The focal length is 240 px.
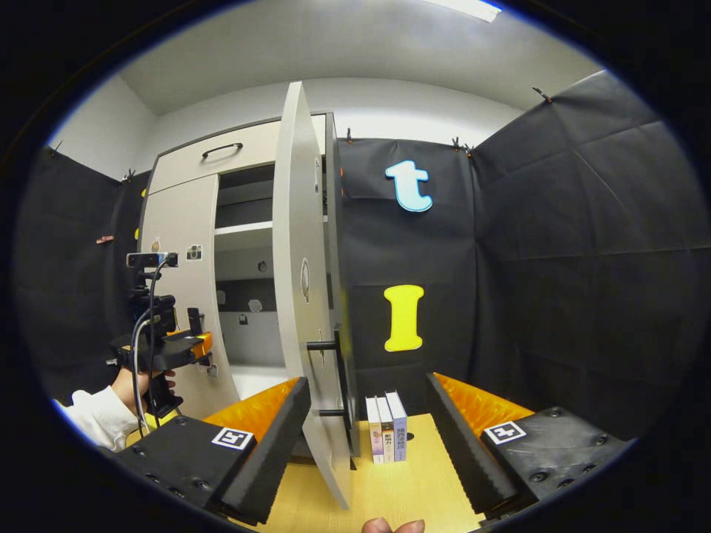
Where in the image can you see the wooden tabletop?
(398, 481)

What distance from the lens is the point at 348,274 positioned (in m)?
0.94

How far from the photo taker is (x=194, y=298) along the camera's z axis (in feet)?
1.40

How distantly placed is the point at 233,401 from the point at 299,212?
51.6 cm

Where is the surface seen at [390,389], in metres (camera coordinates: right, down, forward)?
(0.156, 0.634, 0.937)

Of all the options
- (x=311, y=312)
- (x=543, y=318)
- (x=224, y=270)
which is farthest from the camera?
(x=224, y=270)

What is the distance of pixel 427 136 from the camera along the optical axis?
108.4 centimetres

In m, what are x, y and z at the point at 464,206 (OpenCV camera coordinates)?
(0.513, -0.323, 1.008)

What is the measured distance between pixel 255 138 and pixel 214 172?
5.45 inches

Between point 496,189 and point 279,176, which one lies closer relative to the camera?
point 279,176

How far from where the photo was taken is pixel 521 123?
61.3 cm

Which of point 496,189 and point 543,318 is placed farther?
point 496,189

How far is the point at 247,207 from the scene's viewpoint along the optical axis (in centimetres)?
76.0

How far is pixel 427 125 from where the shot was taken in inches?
43.32

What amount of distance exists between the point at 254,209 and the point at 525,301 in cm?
103.9

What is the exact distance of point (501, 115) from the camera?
120.5 centimetres

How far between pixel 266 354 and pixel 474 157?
4.518ft

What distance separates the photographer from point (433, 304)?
96.5 centimetres
